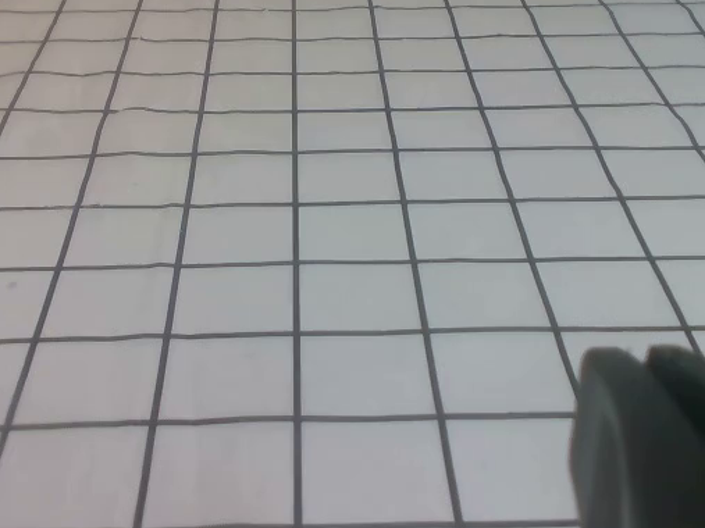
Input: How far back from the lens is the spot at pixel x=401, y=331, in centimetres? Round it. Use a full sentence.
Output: Measured from the camera, the spot at pixel x=401, y=331 is 32 centimetres away.
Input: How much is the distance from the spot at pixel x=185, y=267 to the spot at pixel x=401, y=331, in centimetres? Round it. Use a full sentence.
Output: The spot at pixel x=185, y=267 and the spot at pixel x=401, y=331 are 9 centimetres apart.
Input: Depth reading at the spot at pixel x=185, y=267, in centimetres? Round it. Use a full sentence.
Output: The spot at pixel x=185, y=267 sits 34 centimetres from the camera.
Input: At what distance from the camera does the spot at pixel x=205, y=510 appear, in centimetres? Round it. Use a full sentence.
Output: The range from the camera to the spot at pixel x=205, y=510 is 26 centimetres.
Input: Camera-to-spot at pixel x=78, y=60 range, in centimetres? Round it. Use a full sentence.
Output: The range from the camera to the spot at pixel x=78, y=60 is 47 centimetres.
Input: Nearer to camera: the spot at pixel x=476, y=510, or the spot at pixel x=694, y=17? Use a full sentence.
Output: Of the spot at pixel x=476, y=510 and the spot at pixel x=694, y=17, the shallower in depth is the spot at pixel x=476, y=510.
